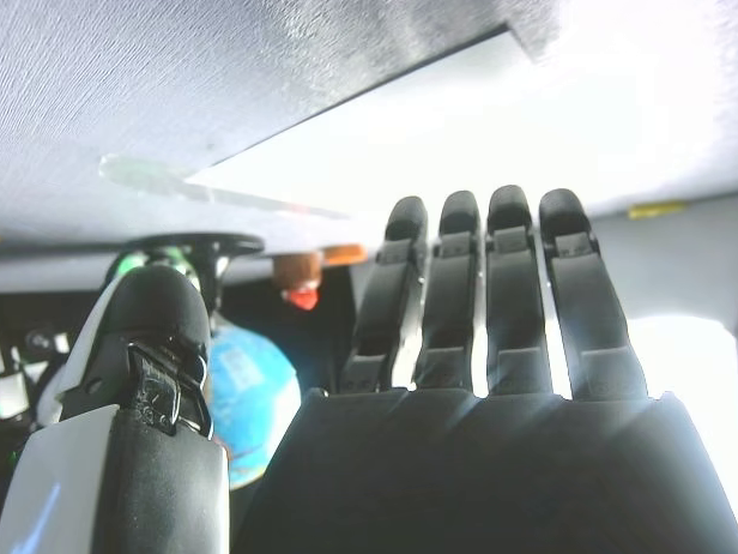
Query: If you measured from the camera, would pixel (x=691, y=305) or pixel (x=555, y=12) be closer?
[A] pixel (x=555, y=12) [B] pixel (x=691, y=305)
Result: A
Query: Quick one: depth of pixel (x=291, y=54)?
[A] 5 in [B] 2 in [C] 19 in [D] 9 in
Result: A
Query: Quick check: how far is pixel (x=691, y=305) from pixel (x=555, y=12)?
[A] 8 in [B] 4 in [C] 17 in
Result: C
